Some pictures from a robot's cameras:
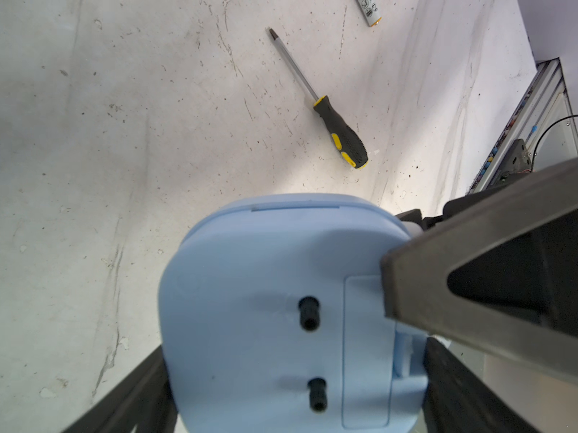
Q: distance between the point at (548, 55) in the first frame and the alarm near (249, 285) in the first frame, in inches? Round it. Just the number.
29
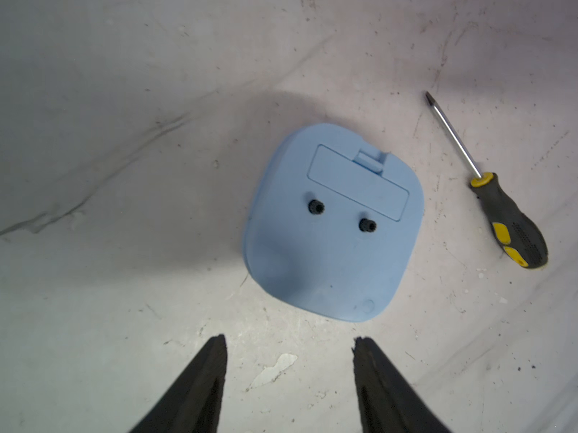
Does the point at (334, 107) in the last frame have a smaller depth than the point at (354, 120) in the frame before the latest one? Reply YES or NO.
YES
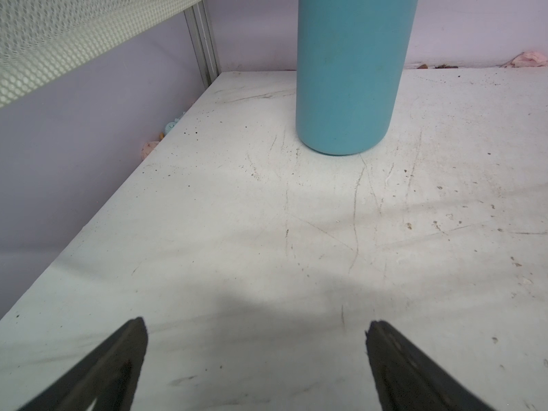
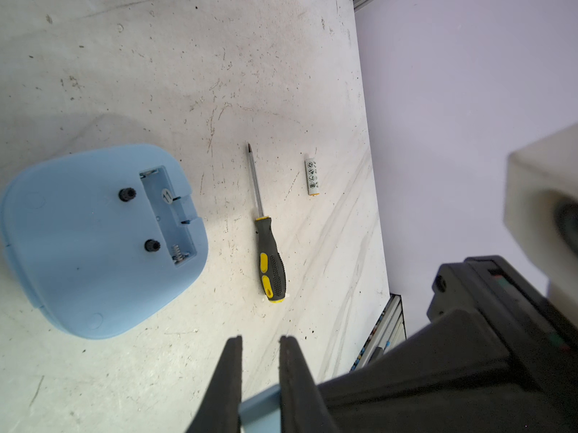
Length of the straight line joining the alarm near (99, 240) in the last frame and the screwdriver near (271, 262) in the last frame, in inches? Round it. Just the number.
6
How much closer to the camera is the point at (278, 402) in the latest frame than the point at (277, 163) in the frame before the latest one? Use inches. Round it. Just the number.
7
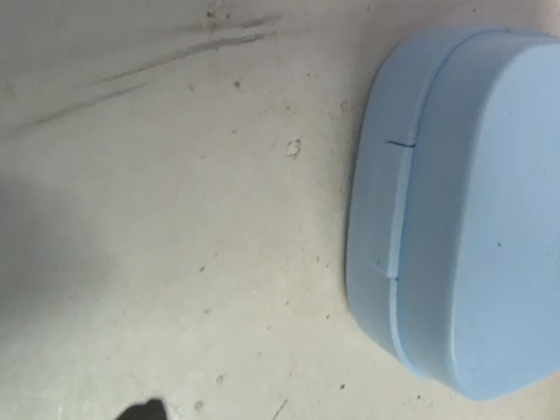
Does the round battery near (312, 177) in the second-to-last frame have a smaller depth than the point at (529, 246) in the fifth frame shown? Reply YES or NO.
NO
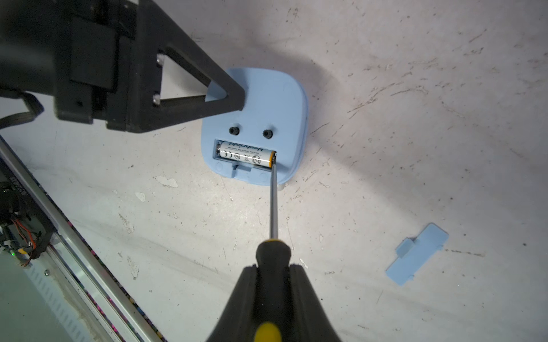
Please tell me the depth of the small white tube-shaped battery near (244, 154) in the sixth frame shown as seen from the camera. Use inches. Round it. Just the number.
6
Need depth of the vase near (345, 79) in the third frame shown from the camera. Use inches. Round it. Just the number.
8
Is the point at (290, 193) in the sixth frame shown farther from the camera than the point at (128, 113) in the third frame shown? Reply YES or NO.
NO
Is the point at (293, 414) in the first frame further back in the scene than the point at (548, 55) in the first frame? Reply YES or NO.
NO
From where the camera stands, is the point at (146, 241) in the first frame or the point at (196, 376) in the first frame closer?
point at (196, 376) in the first frame
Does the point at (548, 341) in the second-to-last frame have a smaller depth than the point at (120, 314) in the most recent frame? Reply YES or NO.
YES
